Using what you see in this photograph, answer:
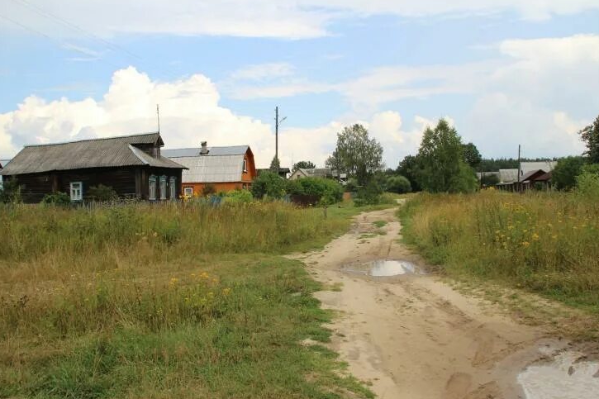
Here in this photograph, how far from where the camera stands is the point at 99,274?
858 cm

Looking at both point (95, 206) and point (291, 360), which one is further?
point (95, 206)

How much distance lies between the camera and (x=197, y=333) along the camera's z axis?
559 centimetres

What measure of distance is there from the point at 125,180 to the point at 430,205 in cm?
2037

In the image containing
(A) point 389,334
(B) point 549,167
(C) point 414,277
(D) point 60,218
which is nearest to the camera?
(A) point 389,334

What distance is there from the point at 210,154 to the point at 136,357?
161 ft

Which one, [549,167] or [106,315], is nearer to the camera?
[106,315]

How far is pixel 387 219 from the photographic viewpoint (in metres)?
24.7

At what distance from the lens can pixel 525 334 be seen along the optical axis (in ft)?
19.6

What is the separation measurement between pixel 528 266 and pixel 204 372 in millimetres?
6600

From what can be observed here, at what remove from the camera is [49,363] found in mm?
4871

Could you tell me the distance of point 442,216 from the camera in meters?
15.0

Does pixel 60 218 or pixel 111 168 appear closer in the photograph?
pixel 60 218

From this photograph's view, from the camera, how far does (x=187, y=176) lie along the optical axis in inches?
2027

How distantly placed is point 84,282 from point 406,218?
58.4ft

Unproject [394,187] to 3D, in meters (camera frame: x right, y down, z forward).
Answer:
(13.55, -1.77, 69.27)

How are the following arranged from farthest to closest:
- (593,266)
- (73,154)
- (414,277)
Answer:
(73,154) > (414,277) > (593,266)

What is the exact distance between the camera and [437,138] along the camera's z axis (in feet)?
92.0

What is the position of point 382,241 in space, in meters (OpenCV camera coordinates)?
(2.64, 1.34, 15.50)

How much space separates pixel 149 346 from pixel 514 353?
3.99 meters

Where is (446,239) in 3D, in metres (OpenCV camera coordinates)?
(3.77, 1.04, 12.45)

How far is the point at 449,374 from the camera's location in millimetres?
4904

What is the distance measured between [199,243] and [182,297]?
21.3ft
